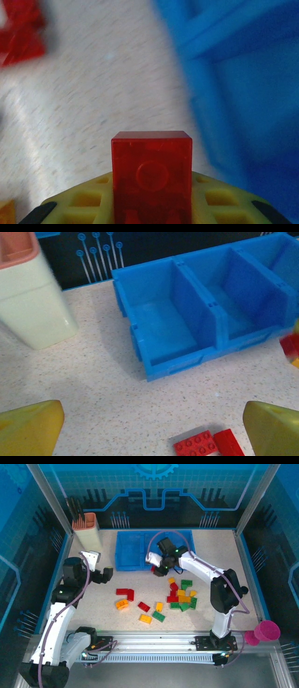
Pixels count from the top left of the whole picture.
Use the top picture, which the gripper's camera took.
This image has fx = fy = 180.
What's the depth to the small red lego at (151, 177) in mm? 69 mm.
Farther one, the tray wall at (219, 107) or the spot at pixel (27, 16)? The spot at pixel (27, 16) lies farther out.
In terms of depth, which comes first from the camera: the spot at pixel (175, 20) or the spot at pixel (252, 132)? Closer: the spot at pixel (175, 20)
